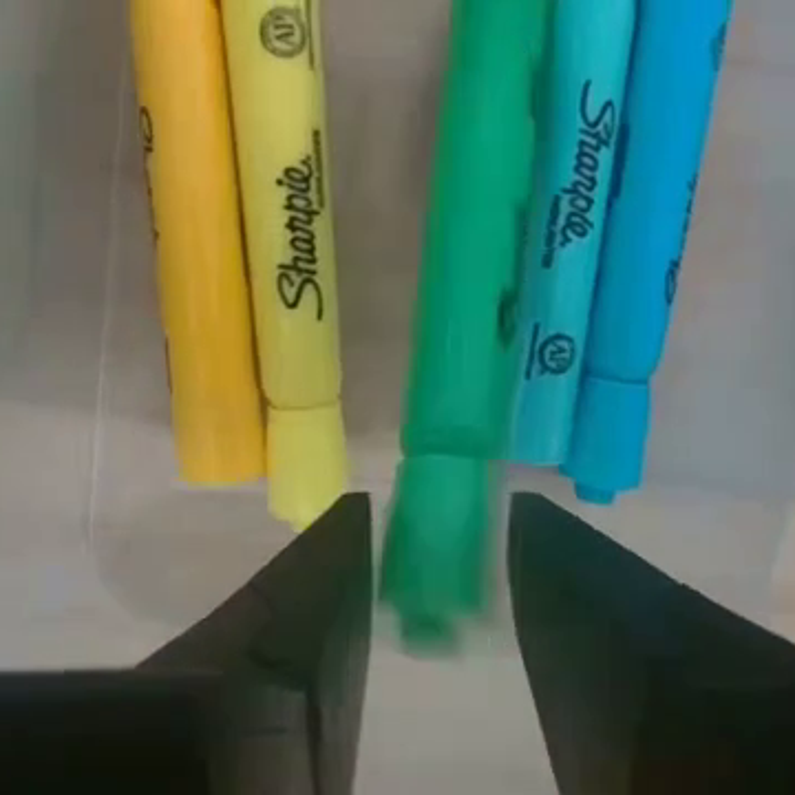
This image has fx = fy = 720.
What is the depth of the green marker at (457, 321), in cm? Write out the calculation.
Physical size ≈ 1.6 cm
Opposite edges: (416, 316), (512, 328)
Apparent size = √((512 - 416)² + (328 - 316)²) = 97 px
Depth = focal length · physical size / apparent size = 720 · 1.6 / 97 = 11.9 cm
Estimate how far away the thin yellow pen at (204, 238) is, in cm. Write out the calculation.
Physical size ≈ 1.6 cm
Opposite edges: (157, 244), (242, 235)
Apparent size = √((242 - 157)² + (244 - 235)²) = 85 px
Depth = focal length · physical size / apparent size = 720 · 1.6 / 85 = 13.6 cm
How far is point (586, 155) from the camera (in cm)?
13.5
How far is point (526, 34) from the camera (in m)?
0.120
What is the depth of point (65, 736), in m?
0.035
